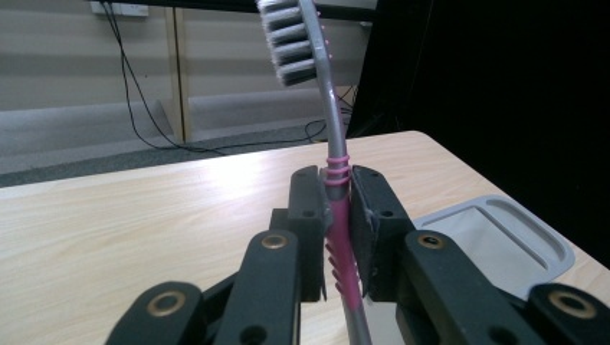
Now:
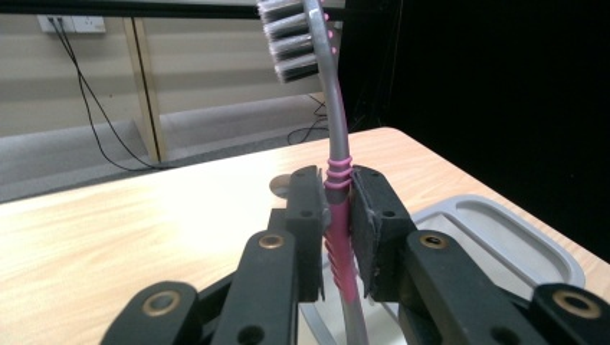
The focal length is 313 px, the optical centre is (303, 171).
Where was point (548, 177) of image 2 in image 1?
[555, 187]
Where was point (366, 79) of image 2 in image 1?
[388, 79]
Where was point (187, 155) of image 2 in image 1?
[209, 138]
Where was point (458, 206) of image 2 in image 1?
[487, 202]
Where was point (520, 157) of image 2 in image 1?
[530, 166]
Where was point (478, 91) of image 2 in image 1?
[496, 99]
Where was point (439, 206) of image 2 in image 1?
[472, 201]
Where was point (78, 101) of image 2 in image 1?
[117, 79]
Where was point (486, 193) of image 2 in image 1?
[501, 196]
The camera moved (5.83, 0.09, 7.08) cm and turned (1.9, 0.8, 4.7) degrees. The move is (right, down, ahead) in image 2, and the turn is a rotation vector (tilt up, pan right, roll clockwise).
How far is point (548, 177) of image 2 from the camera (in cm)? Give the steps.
In image 1: (555, 187)
Lens distortion: small
Without the rotation = (555, 187) rotated by (-1.9, -0.8, -4.7) degrees = (549, 177)
Parallax in x = 549 - 548 = 1 px, too small to triangulate
Estimated depth ≈ 99.2 cm
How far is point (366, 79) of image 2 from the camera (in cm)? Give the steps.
In image 1: (388, 79)
Lens distortion: small
Without the rotation = (388, 79) rotated by (-1.9, -0.8, -4.7) degrees = (375, 84)
Parallax in x = 375 - 366 = 9 px, too small to triangulate
Estimated depth ≈ 140.0 cm
